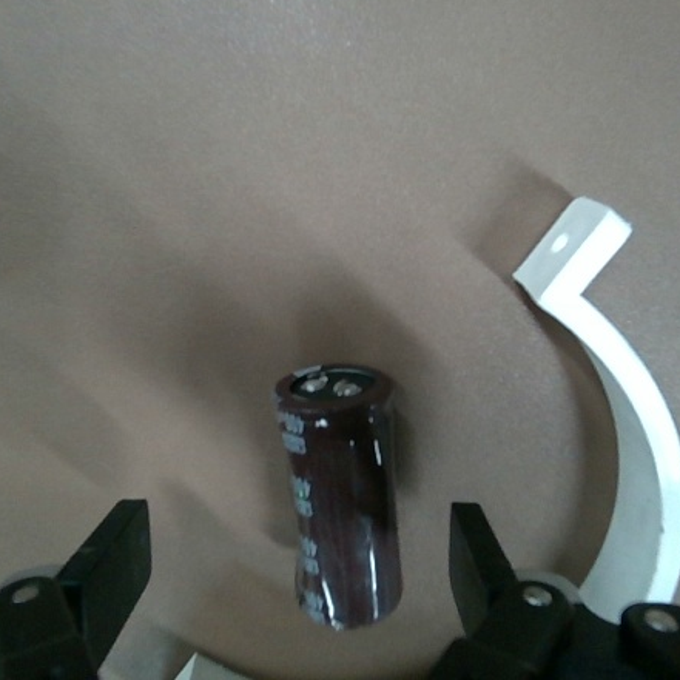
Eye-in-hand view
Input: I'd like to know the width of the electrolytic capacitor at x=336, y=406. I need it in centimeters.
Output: approximately 2.4 cm
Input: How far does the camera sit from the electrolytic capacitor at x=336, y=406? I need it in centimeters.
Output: approximately 13.7 cm
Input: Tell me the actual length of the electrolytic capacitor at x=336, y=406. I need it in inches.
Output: approximately 2.6 in
